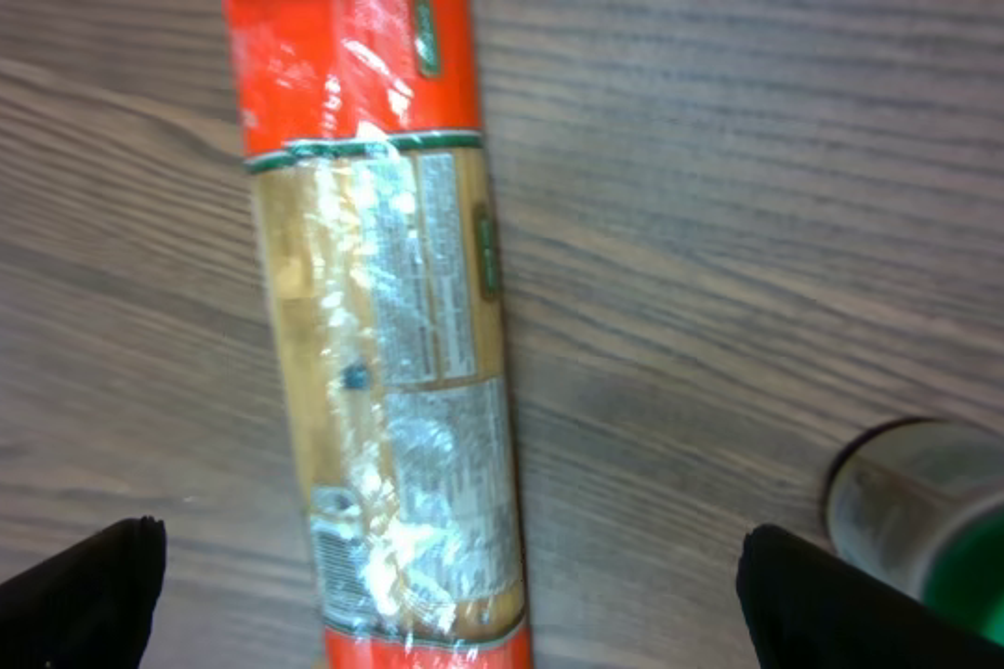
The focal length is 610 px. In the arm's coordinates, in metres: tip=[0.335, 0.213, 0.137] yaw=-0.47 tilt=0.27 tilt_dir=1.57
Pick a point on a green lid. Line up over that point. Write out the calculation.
Green lid: at (990, 584)
Spot straight below the gripper: (498, 367)
Error right in the image ≈ 0.126 m
Error up in the image ≈ -0.037 m
Image right, in the arm's axes = (cos(yaw), sin(yaw)) = (cos(-0.47), sin(-0.47)) = (0.892, -0.453)
Image up, in the arm's axes = (-sin(yaw), cos(yaw)) = (0.453, 0.892)
Move = error right × image right + error up × image up = 0.126 × (0.892, -0.453) + (-0.037) × (0.453, 0.892) = (0.096, -0.090) m
Goal = tip + move = (0.335, 0.213) + (0.096, -0.090) = (0.431, 0.123) m
Length of the move = √(0.096² + (-0.090)²) = 0.132 m
Already lined up (within 0.02 m)? 0.132 ≥ 0.02, so no
